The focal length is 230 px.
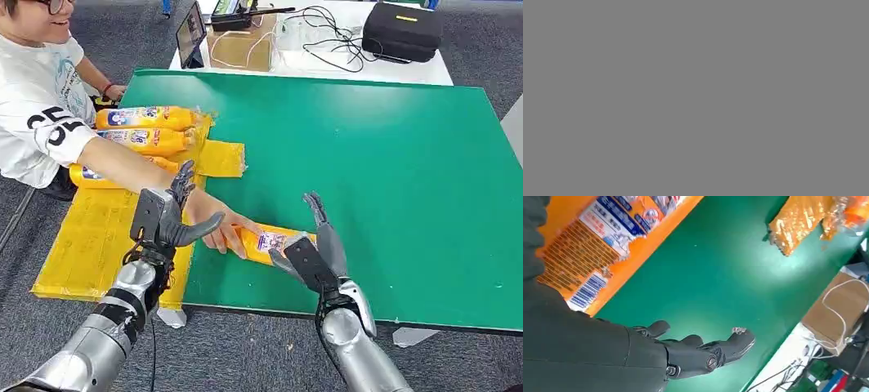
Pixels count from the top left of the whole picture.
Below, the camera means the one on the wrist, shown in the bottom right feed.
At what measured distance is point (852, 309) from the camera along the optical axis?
66.7 centimetres

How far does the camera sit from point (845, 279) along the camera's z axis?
697mm

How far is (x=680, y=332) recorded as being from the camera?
379 mm

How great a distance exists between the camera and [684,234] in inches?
11.18

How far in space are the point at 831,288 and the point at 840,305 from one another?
6.0cm

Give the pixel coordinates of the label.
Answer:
(623, 214)

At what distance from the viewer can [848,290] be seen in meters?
0.68

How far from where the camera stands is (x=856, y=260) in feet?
2.40

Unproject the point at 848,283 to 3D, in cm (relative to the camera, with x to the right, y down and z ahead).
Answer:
(46.3, -3.3, 69.0)

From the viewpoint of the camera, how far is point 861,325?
0.67 metres

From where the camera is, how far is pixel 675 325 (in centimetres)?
36.3

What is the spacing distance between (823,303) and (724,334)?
0.41 metres

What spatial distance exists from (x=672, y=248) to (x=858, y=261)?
0.71 meters

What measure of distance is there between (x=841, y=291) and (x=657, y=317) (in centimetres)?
61.4

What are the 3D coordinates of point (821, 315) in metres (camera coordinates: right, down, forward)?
(0.381, 0.065, 0.700)
